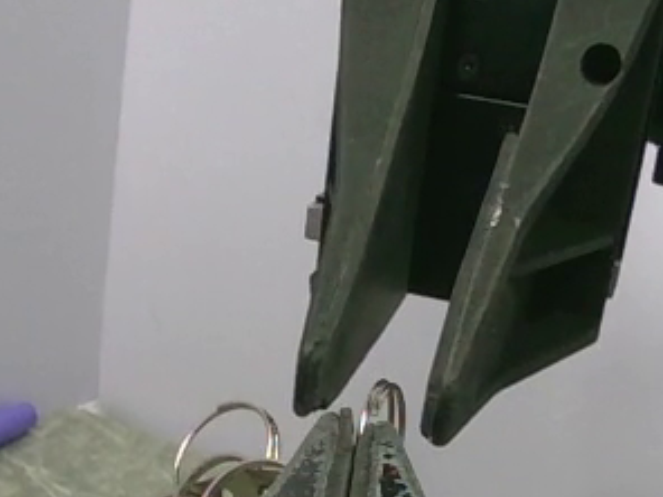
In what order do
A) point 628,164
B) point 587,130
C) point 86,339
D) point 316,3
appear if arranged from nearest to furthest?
1. point 587,130
2. point 628,164
3. point 316,3
4. point 86,339

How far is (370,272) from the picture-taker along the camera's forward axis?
0.599 feet

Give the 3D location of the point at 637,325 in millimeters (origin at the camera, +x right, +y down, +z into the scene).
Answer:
(245, 62, 755)

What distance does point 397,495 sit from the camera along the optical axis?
0.350ft

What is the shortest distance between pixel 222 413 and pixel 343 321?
784 mm

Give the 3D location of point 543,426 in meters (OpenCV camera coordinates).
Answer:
(0.181, 0.151, 0.803)

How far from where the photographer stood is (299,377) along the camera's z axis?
16.5 centimetres

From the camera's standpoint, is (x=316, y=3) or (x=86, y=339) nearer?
(x=316, y=3)

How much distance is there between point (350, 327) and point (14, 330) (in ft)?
2.534

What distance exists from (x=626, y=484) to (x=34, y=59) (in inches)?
23.85

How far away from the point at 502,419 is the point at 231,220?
1.013ft

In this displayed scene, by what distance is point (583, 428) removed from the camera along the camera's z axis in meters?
0.787

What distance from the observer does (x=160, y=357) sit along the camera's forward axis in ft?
3.195

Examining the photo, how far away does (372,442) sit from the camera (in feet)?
0.427

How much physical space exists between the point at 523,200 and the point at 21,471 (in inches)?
29.90

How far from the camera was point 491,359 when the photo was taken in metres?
0.172

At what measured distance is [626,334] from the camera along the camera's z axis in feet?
2.494

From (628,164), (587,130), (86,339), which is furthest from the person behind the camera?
(86,339)

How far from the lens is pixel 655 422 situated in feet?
2.490

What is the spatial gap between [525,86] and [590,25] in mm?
28

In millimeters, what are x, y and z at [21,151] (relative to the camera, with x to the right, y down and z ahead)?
(-260, -80, 845)
